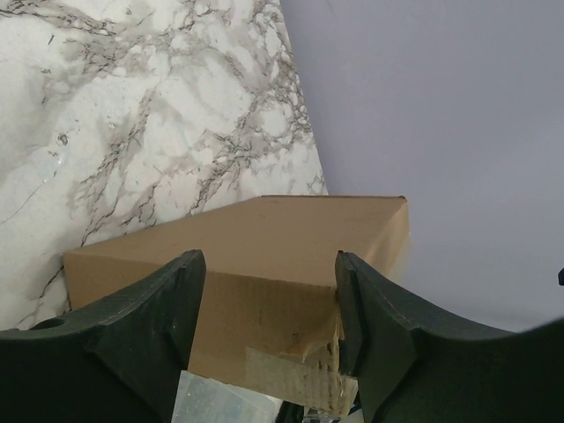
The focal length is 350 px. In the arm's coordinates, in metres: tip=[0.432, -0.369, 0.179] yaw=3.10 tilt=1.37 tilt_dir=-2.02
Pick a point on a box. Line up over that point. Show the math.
Box: at (269, 330)
Going straight down, the gripper lands at: (103, 269)
Error right in the picture ≈ 0.019 m
Error up in the picture ≈ -0.030 m
Picture right, in the arm's axes = (cos(yaw), sin(yaw)) = (cos(3.10), sin(3.10)) = (-0.999, 0.042)
Picture up, in the arm's axes = (-sin(yaw), cos(yaw)) = (-0.042, -0.999)
Move = error right × picture right + error up × picture up = 0.019 × (-0.999, 0.042) + (-0.030) × (-0.042, -0.999) = (-0.018, 0.031) m
Goal = tip + move = (0.432, -0.369) + (-0.018, 0.031) = (0.414, -0.338) m
Length of the move = √((-0.018)² + 0.031²) = 0.036 m
Lined up before the move (within 0.02 m)? 0.036 ≥ 0.02, so no
